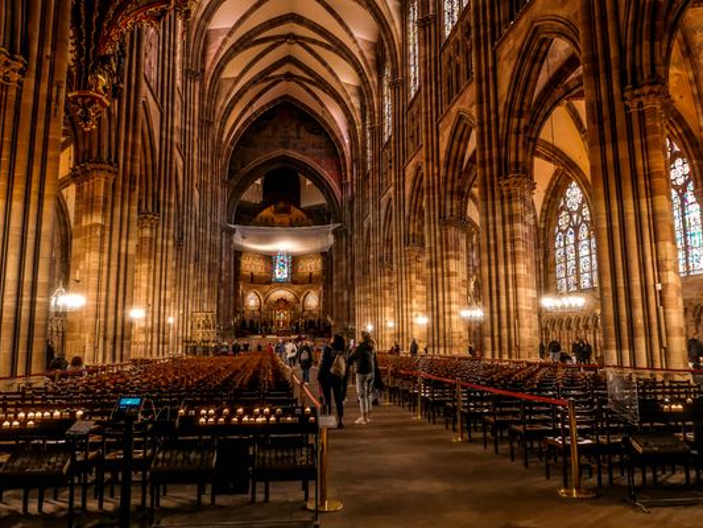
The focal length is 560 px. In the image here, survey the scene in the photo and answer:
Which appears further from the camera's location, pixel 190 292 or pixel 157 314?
pixel 190 292

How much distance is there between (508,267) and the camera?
18423 millimetres

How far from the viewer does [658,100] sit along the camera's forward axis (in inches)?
470

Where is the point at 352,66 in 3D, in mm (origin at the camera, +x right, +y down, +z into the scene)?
(84, -13850, 39320)

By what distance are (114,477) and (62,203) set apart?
2882 cm

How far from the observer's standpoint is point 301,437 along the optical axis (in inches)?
208

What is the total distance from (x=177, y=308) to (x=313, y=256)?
33877 mm

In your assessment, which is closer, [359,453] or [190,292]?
[359,453]

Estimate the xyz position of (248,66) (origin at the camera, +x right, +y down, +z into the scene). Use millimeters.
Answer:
(-7756, -14851, 42024)

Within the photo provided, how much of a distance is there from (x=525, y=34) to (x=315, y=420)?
610 inches

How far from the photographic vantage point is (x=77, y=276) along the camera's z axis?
1558cm

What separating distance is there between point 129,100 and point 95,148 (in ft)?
6.87

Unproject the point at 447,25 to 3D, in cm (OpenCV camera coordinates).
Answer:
(424, -1049, 2474)

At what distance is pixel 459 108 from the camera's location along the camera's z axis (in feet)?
74.1

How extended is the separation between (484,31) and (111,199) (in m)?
13.6

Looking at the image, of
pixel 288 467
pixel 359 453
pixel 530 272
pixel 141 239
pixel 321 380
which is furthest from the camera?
pixel 141 239

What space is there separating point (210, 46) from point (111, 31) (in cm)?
2663

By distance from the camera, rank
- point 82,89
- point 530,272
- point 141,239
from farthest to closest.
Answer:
1. point 141,239
2. point 530,272
3. point 82,89

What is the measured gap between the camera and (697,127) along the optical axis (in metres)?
21.3

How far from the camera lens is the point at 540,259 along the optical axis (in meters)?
32.6

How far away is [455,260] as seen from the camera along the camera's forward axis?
24.7 m

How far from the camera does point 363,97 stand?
141 ft
